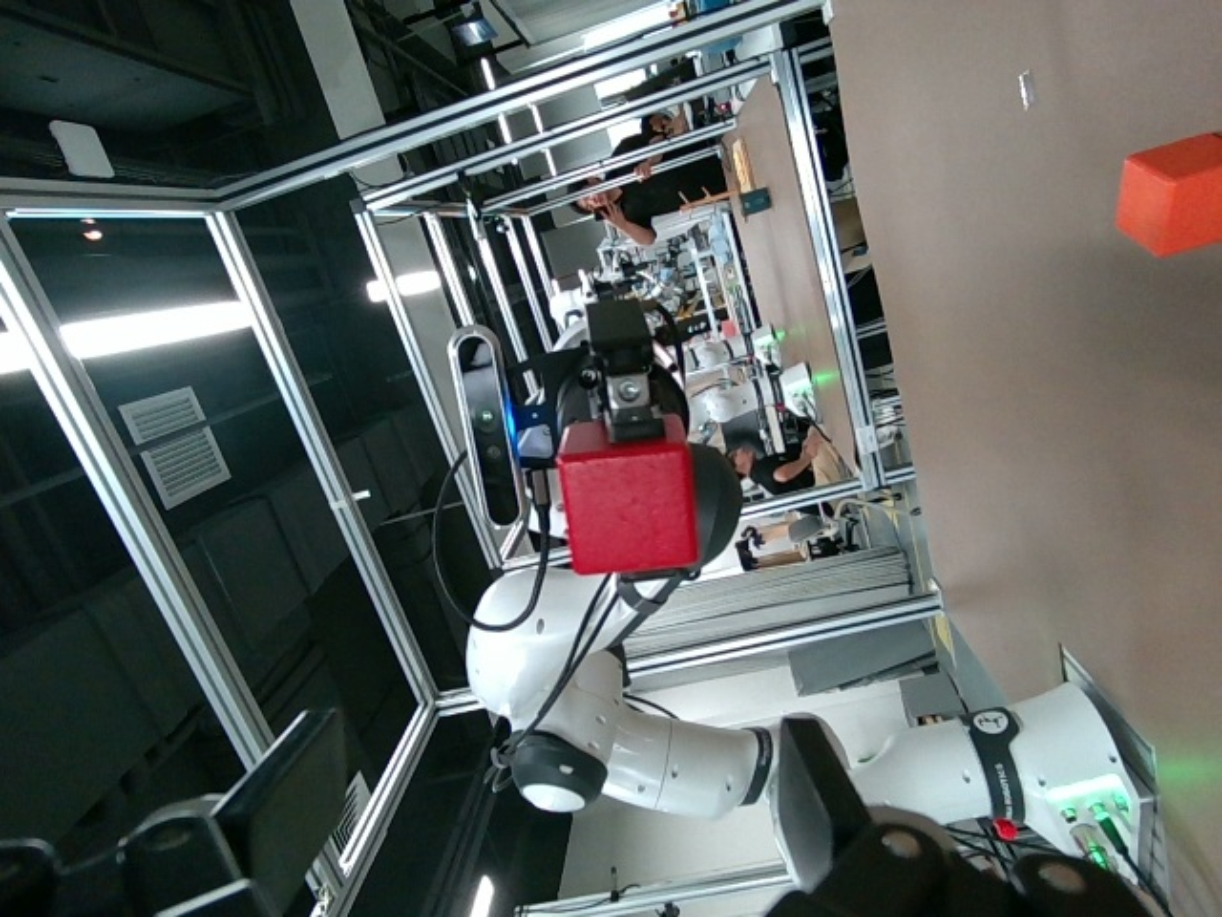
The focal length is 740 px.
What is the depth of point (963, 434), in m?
1.092
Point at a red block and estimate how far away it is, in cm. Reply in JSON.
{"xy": [1169, 211], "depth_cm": 44.0}
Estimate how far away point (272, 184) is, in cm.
137.9
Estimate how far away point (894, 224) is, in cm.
116.5
